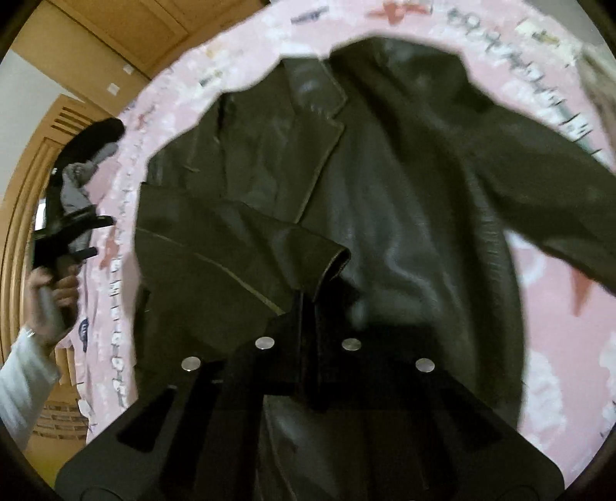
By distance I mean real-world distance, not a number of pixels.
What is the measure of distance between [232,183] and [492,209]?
0.32 metres

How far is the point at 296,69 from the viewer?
0.34 meters

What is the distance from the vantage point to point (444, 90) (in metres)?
0.20

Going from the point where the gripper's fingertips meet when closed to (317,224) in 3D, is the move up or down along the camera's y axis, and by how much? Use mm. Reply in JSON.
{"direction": "up", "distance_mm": 56}

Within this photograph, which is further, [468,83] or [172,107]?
[172,107]

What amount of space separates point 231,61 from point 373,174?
641 millimetres

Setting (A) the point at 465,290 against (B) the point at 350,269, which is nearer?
(A) the point at 465,290

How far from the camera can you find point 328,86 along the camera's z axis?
0.966ft

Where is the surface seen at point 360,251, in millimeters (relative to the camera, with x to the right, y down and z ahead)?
(49, 8, 222)

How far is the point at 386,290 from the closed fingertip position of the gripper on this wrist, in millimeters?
101

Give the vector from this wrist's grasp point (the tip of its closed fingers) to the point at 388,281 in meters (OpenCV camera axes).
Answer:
(0.071, -0.002, 0.074)

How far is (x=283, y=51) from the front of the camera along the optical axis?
0.44 metres

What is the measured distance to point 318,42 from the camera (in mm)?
398

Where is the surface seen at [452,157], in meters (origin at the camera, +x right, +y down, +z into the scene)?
(0.141, -0.084, 0.191)

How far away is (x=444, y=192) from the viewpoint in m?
0.20

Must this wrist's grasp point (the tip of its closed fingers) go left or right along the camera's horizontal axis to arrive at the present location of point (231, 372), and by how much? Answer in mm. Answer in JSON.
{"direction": "left", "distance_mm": 27}

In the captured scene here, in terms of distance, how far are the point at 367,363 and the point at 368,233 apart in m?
0.16

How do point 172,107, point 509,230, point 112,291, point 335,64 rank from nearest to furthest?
point 509,230, point 335,64, point 112,291, point 172,107

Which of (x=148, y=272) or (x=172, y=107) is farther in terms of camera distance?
(x=172, y=107)

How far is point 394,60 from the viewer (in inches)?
8.50

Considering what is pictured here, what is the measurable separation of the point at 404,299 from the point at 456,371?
0.08 metres

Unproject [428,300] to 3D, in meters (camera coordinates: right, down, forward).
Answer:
(0.105, 0.050, 0.184)

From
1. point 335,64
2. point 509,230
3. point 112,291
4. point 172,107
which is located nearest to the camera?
point 509,230

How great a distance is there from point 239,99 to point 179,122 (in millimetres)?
259

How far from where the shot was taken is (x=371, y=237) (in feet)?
0.72

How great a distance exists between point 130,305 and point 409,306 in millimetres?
514

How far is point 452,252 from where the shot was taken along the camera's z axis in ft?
0.61
